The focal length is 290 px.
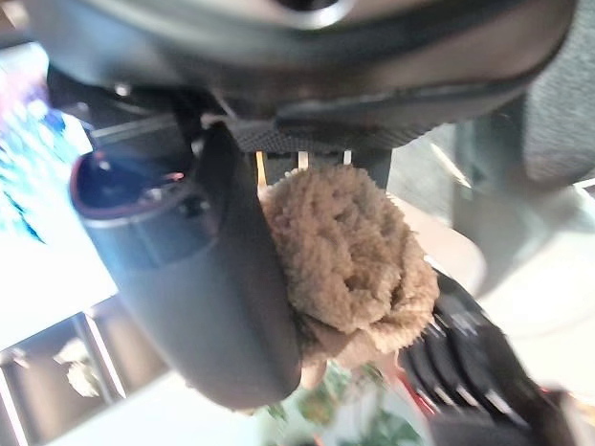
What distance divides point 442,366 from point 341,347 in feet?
0.340

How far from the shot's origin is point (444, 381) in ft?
0.528

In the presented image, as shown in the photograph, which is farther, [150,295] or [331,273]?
[331,273]

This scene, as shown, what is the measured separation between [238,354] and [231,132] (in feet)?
0.191

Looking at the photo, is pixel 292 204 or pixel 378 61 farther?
pixel 292 204

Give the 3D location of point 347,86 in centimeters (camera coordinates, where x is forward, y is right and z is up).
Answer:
(5.3, 0.9, 2.5)

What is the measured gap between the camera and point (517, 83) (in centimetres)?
5.1

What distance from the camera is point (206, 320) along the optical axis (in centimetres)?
6.6

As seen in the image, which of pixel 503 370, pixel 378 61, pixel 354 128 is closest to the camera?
pixel 378 61

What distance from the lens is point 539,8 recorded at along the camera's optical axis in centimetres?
4.0

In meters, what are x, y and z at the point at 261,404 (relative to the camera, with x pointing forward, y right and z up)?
(0.087, -0.011, -0.056)

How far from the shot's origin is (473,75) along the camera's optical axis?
51 millimetres

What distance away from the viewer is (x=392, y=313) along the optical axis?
9.4cm

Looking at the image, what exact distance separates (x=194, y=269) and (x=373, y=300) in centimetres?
5.6

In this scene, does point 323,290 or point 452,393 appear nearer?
point 323,290

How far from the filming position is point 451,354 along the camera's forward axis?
158mm

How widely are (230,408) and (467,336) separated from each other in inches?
5.24

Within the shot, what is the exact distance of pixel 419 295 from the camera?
0.305 ft

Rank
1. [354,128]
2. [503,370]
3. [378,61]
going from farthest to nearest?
[503,370]
[354,128]
[378,61]

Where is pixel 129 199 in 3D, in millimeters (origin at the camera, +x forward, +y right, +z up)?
(59, -34, 5)

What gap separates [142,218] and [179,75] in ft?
0.085

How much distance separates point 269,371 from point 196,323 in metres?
0.031

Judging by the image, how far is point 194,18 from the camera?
4.2cm
